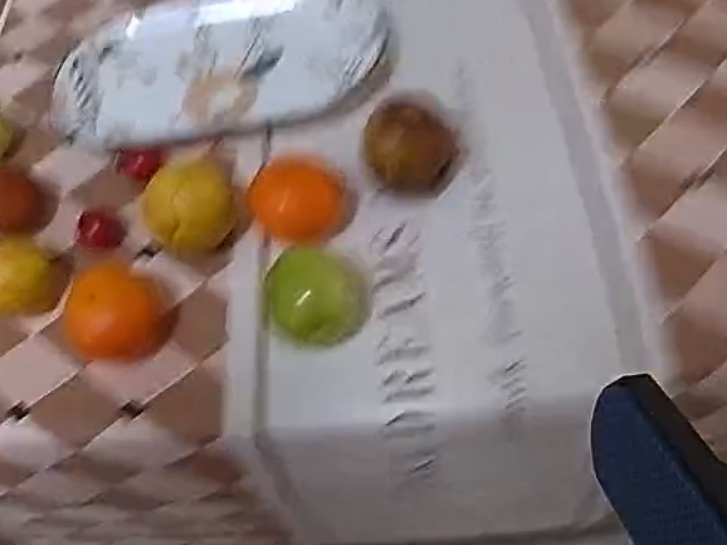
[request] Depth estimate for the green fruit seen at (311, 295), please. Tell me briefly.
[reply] About 18.3 in.
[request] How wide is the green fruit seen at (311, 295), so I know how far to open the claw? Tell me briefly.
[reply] Just about 2.6 in.
